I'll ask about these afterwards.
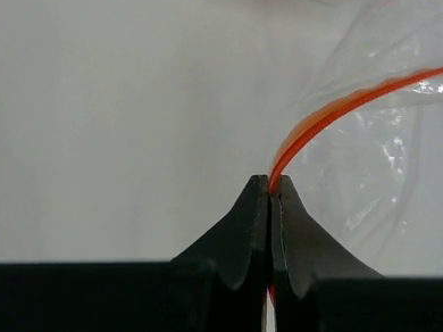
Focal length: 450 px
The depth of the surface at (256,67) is 37 cm.
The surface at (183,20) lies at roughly 35 cm from the camera.
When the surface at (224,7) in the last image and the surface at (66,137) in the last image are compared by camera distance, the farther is the surface at (224,7) in the last image.
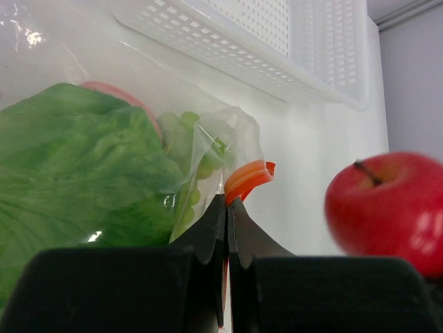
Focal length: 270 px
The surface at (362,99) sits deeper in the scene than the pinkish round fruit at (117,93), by 10 cm.
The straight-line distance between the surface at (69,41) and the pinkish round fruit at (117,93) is 5 cm.
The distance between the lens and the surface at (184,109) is 29 cm.
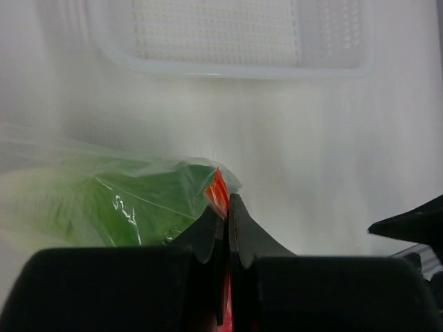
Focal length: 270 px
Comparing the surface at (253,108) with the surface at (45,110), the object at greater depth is the surface at (253,108).
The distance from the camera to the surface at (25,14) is 28 cm.
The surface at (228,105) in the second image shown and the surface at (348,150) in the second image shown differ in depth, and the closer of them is the surface at (228,105) in the second image shown.
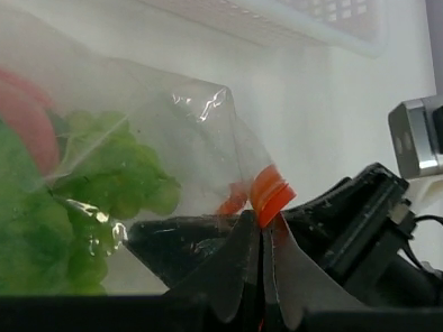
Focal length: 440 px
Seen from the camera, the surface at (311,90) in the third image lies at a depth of 45 cm.
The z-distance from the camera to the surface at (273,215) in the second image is 36 cm.
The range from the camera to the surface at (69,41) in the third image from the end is 22 cm.
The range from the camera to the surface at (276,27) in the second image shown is 41 cm.
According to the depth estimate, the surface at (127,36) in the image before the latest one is 32 cm from the camera.
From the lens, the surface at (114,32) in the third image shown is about 32 cm away.
